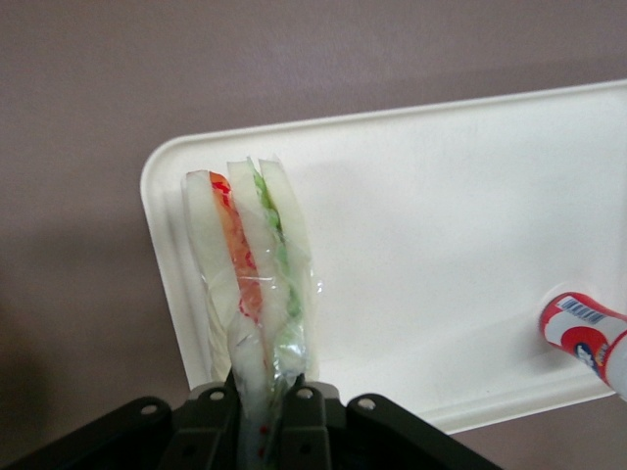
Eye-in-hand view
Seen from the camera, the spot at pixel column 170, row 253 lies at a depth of 25.4 centimeters.
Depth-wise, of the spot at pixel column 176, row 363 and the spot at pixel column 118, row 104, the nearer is the spot at pixel column 118, row 104.
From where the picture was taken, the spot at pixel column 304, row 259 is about 17.4 centimeters away.
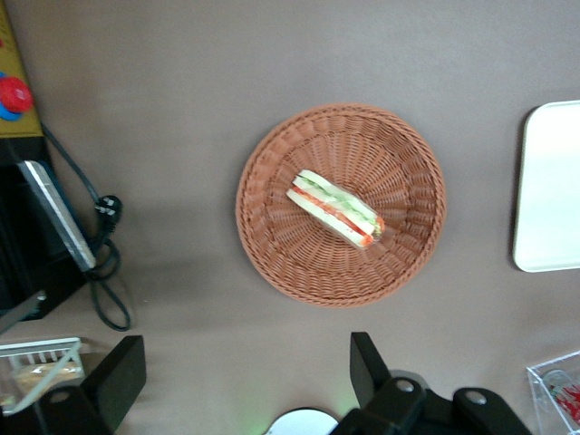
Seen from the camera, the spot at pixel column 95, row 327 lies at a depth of 59.1 centimeters.
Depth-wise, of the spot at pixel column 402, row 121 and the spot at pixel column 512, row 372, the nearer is the spot at pixel column 402, row 121.
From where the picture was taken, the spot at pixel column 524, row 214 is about 55.1 centimeters away.
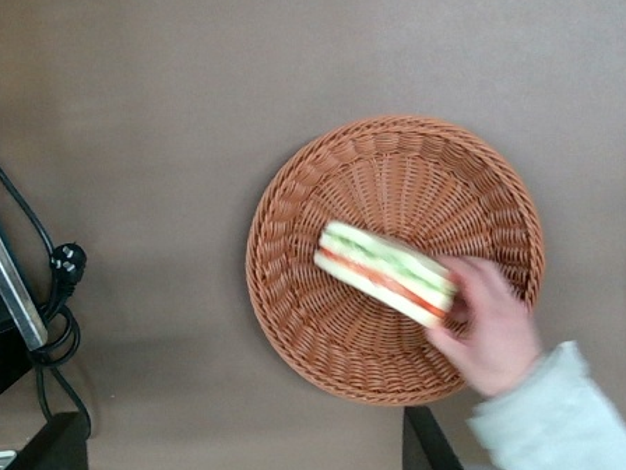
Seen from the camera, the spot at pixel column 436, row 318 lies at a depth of 50.4 centimeters.
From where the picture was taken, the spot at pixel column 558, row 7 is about 54.0 centimeters away.
